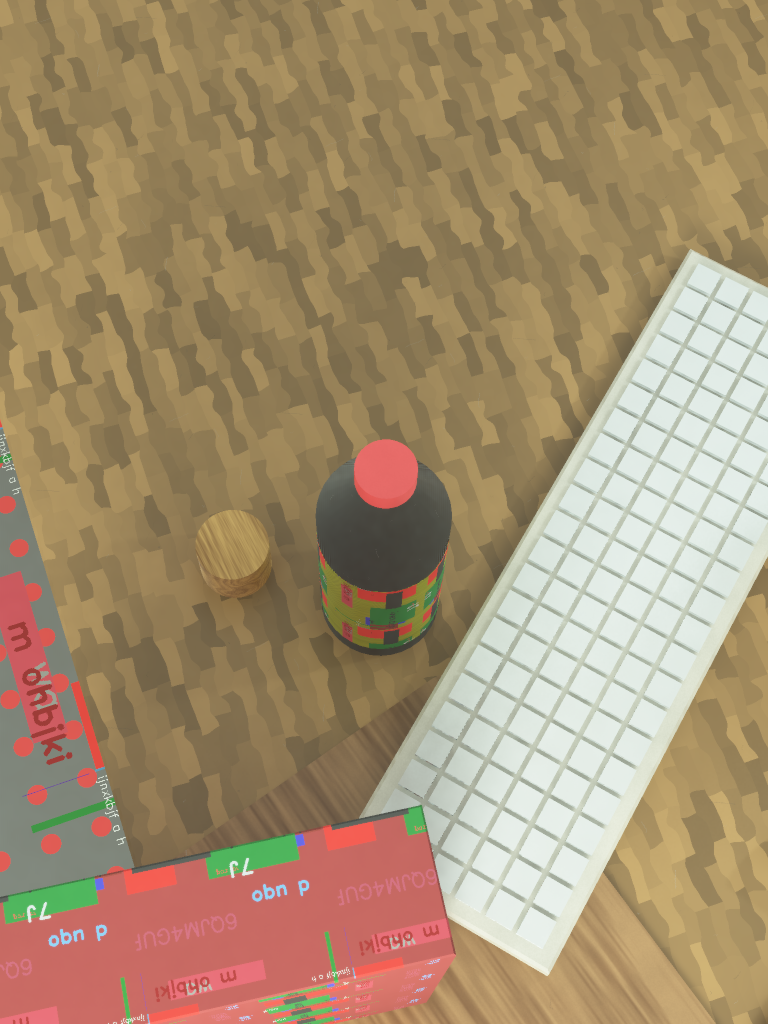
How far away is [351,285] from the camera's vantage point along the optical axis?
3.379 ft

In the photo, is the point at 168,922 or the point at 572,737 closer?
the point at 168,922

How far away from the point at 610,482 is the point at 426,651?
0.15 metres

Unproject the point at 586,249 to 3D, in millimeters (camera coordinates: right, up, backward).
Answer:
(129, 168, -1041)

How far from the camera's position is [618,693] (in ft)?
3.02

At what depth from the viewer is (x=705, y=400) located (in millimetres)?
985

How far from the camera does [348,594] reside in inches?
33.51

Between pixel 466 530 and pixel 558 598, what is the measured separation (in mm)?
73

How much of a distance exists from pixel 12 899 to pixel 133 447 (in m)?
0.41

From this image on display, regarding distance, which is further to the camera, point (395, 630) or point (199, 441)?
point (199, 441)

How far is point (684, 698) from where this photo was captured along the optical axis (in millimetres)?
924

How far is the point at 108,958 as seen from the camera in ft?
2.01

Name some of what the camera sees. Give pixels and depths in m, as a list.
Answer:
- cylinder (234,553): 0.930 m

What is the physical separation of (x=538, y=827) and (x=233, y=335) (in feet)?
1.17

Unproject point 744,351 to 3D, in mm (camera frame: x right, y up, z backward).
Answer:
(220, 98, -997)

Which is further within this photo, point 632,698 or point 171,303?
point 171,303

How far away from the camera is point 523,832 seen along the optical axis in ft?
2.93

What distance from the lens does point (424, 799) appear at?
0.90 metres
